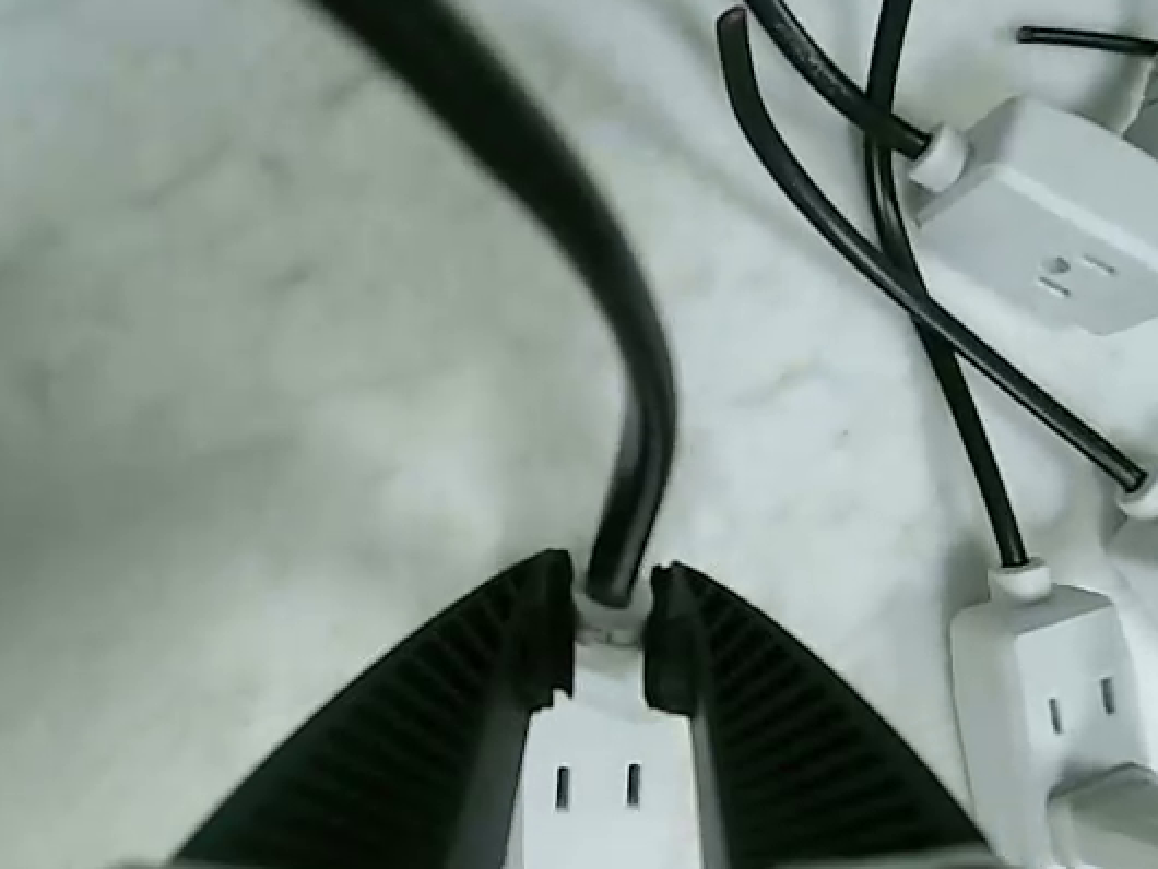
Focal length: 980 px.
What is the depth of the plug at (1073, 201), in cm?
17.4
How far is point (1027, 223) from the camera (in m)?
0.170
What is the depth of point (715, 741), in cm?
10.2
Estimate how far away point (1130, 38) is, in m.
0.196
